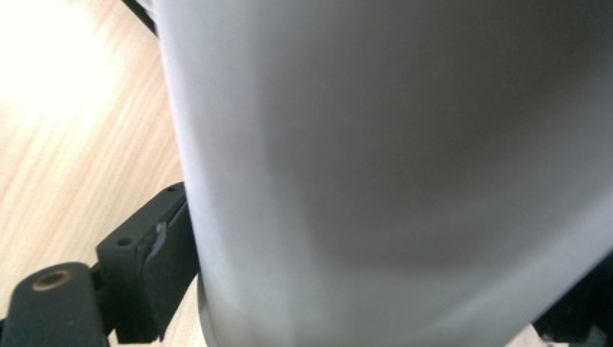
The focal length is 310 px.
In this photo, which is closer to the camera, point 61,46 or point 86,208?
point 86,208

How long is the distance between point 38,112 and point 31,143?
25 mm

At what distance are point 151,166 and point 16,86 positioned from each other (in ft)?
0.428

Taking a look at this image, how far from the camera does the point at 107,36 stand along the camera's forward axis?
9.63 inches

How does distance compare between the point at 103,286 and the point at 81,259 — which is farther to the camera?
the point at 81,259

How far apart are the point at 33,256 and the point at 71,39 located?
0.543 feet

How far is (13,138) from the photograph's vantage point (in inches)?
8.95

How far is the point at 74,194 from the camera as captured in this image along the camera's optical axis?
0.215 meters

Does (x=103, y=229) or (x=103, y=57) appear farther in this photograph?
(x=103, y=57)

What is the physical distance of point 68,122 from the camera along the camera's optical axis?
22.9cm

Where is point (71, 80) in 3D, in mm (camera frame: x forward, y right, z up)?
(237, -179, 71)

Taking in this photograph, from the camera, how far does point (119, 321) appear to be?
0.066 meters

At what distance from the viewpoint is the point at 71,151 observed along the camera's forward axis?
223mm

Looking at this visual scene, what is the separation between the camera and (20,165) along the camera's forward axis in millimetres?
222

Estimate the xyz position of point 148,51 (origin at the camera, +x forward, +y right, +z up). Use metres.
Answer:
(0.240, -0.122, 0.094)

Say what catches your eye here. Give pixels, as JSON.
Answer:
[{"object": "cup", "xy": [391, 145]}]

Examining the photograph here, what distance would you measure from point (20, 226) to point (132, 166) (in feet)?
0.272

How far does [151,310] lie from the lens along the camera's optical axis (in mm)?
67
